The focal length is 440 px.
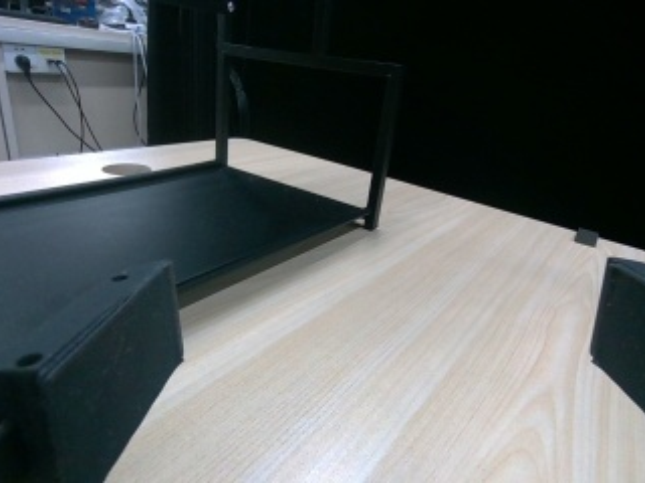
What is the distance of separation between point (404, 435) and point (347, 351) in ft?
0.191

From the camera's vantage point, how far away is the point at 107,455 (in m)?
0.072

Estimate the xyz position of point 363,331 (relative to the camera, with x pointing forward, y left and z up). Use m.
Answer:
(0.244, -0.023, -0.050)

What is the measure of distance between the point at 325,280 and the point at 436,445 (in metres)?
0.142

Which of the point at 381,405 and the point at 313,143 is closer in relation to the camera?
the point at 381,405

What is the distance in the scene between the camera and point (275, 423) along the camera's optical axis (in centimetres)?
17.9

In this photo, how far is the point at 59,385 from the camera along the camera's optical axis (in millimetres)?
60

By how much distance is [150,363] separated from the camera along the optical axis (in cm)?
8.6

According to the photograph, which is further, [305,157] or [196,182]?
[305,157]

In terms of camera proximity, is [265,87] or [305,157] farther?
[265,87]

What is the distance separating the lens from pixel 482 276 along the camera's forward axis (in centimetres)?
31.9

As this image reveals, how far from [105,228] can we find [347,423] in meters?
0.230

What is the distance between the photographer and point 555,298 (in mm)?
297

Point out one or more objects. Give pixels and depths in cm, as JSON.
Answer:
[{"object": "black rack", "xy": [228, 214], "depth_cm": 36.2}]

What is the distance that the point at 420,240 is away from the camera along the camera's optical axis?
375mm

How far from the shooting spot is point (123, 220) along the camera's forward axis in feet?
1.096

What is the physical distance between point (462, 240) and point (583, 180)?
67.3 cm

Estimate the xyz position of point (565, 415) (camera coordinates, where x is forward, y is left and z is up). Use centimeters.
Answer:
(19.3, -11.2, -8.0)
